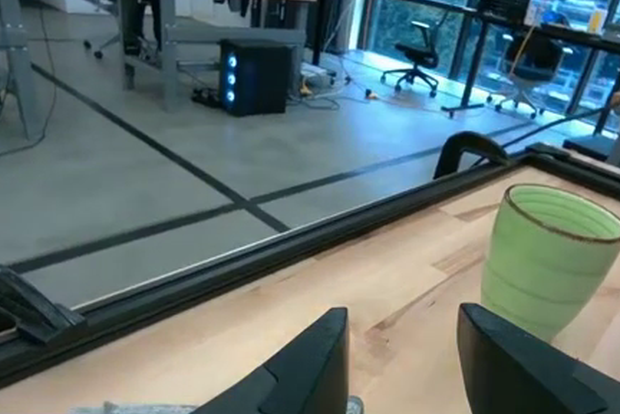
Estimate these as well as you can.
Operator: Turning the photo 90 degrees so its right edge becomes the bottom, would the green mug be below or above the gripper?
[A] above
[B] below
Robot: B
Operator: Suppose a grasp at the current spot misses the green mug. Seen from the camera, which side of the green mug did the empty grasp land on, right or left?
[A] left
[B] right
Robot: A
